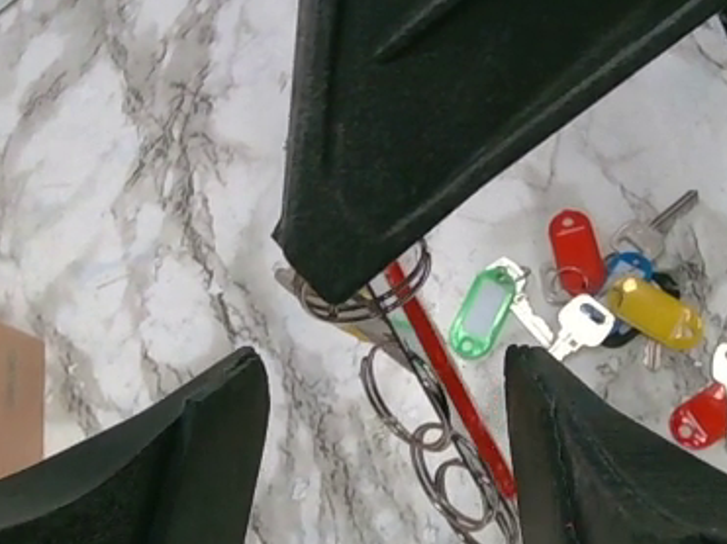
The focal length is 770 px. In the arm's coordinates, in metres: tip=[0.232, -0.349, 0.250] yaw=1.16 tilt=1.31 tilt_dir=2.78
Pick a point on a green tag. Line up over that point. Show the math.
Green tag: pixel (483, 316)
Going straight down, the gripper lands at: (385, 364)
Offset right in the picture ~ -0.005 m (as if seen from straight overhead; perspective puts the point's pixel right of the landing spot)
Offset up in the picture ~ 0.095 m
Picture right, in the arm's axes = (cos(yaw), sin(yaw)) = (cos(1.16), sin(1.16)) = (0.399, 0.917)
Picture up, in the arm's axes = (-sin(yaw), cos(yaw)) = (-0.917, 0.399)
Move = offset right * picture right + offset up * picture up = -0.005 * (0.399, 0.917) + 0.095 * (-0.917, 0.399) = (-0.089, 0.033) m
New position = tip + move = (0.232, -0.349) + (-0.089, 0.033) = (0.143, -0.316) m
Distance to move = sqrt((-0.089)**2 + 0.033**2) = 0.095 m
Lined up before the move (within 0.02 m)? 0.095 >= 0.02, so no
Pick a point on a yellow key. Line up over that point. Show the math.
Yellow key: pixel (639, 302)
Going straight down, the gripper lands at: (385, 364)
Offset right in the picture ~ 0.071 m
Offset up in the picture ~ 0.092 m
Picture right, in the arm's axes = (cos(yaw), sin(yaw)) = (cos(1.16), sin(1.16)) = (0.399, 0.917)
Picture up, in the arm's axes = (-sin(yaw), cos(yaw)) = (-0.917, 0.399)
Move = offset right * picture right + offset up * picture up = 0.071 * (0.399, 0.917) + 0.092 * (-0.917, 0.399) = (-0.056, 0.102) m
New position = tip + move = (0.232, -0.349) + (-0.056, 0.102) = (0.176, -0.247) m
Distance to move = sqrt((-0.056)**2 + 0.102**2) = 0.116 m
Lined up before the move (within 0.02 m)? 0.116 >= 0.02, so no
